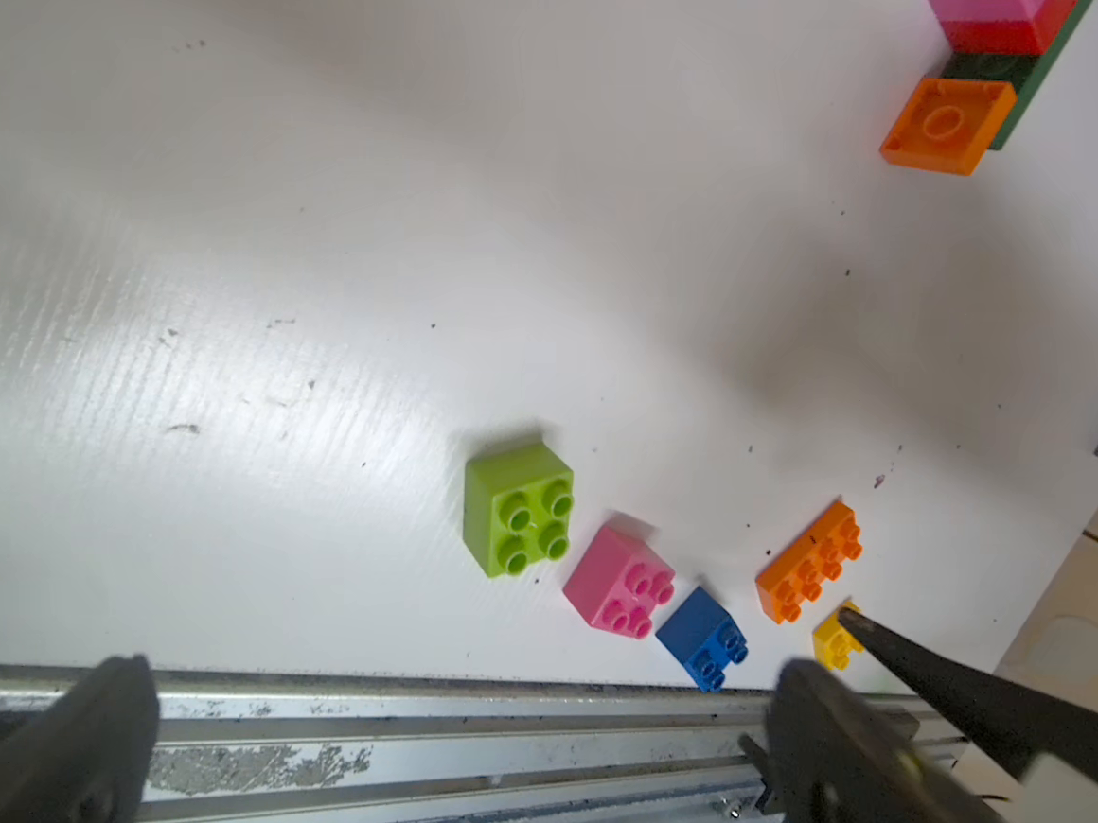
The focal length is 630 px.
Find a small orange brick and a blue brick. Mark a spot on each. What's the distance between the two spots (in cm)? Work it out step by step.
Small orange brick: at (953, 115), depth ≈ 24.0 cm
Blue brick: at (701, 636), depth ≈ 28.9 cm
Gap across the image ≈ 22.1 cm
Depth gap = 28.9 − 24.0 = 4.9 cm
Total distance = √(gap across the image² + depth gap²) = √(22.1² + 4.9²) = 22.6 cm
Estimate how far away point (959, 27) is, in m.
0.242
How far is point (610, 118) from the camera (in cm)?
19.1
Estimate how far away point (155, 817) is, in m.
0.199
